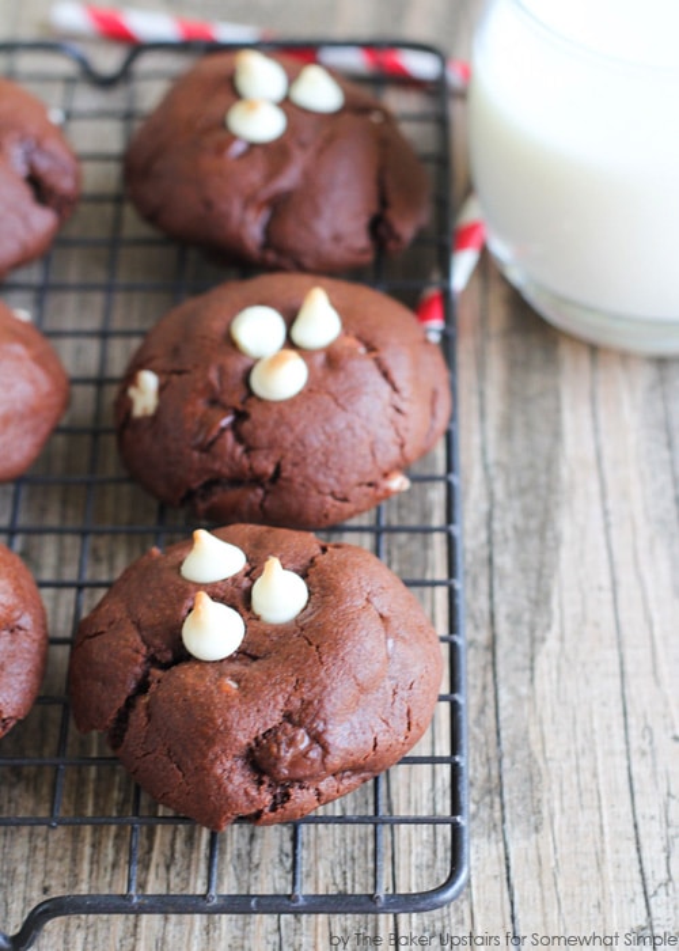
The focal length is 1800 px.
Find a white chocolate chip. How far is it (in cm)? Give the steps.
Location: (279, 593)
Endpoints: (272, 554), (280, 622)
Apparent size = √((280 − 272)² + (622 − 554)²) = 68 px
Physical size ≈ 1.2 cm
Depth = focal length × physical size / apparent size = 1800 × 1.2 / 68 = 31.8 cm
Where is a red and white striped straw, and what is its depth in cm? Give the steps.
Location: (459, 265)
Endpoints: (428, 336), (475, 196)
Apparent size = √((475 − 428)² + (336 − 196)²) = 148 px
Physical size ≈ 3.3 cm
Depth = focal length × physical size / apparent size = 1800 × 3.3 / 148 = 40.1 cm
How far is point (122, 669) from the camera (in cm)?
31.2
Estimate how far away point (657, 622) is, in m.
0.353
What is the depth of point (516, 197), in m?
0.368
